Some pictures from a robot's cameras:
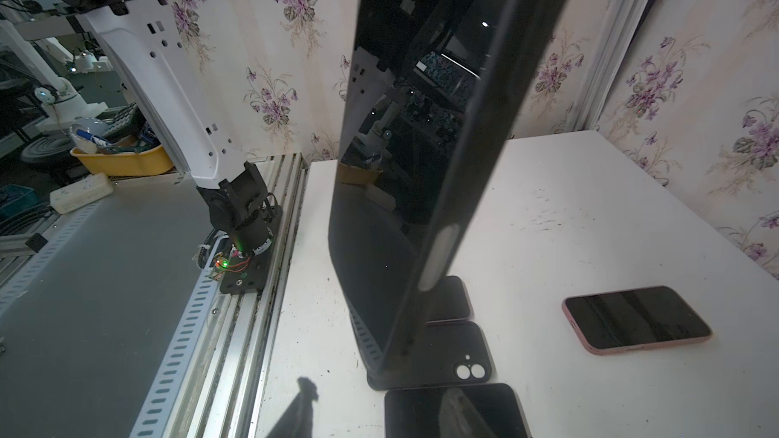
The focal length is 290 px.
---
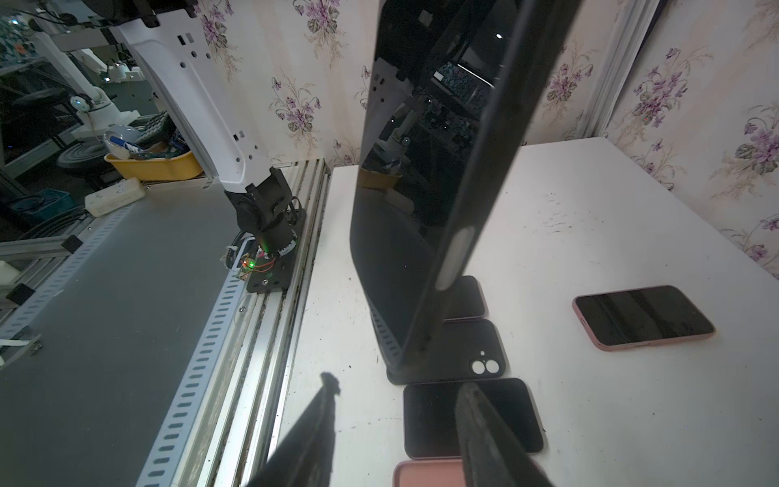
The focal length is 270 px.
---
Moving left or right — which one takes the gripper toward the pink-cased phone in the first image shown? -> Right
